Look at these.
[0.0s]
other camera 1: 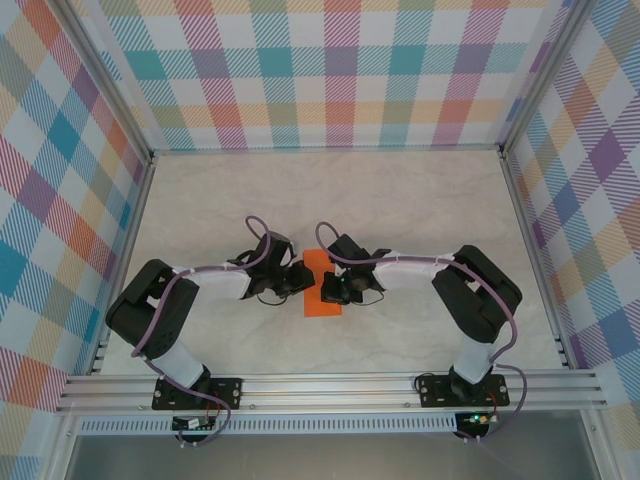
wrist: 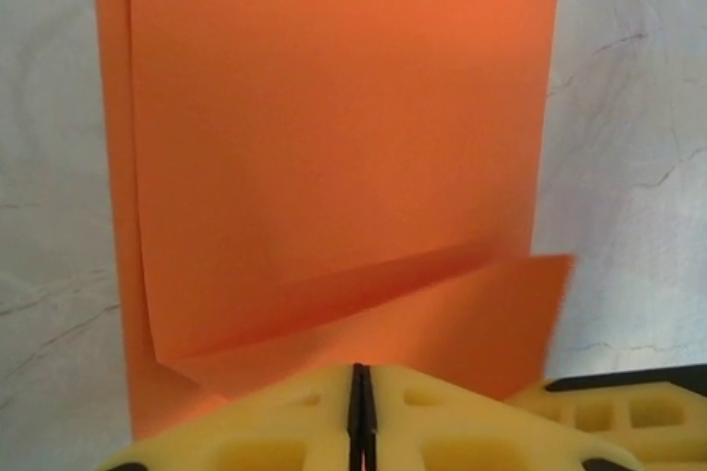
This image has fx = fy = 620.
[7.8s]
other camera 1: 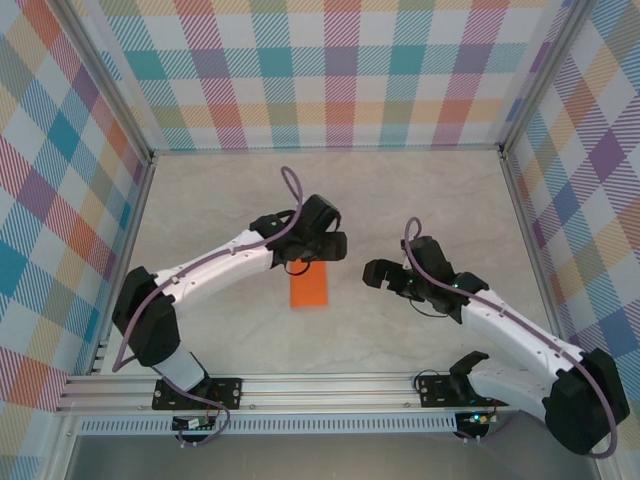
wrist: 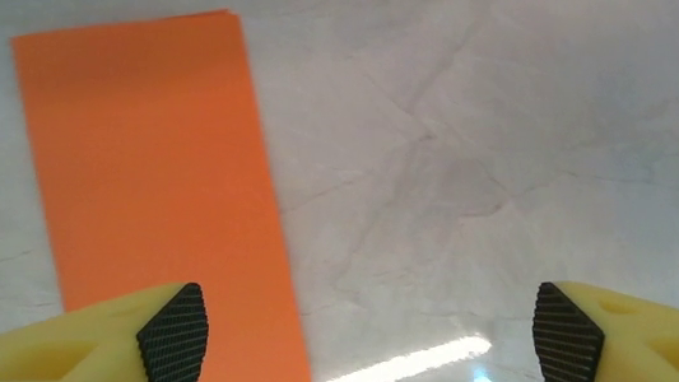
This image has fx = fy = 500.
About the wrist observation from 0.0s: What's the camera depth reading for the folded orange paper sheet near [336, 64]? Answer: about 4.0in
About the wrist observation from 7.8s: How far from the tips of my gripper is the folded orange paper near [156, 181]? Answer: about 6.4in
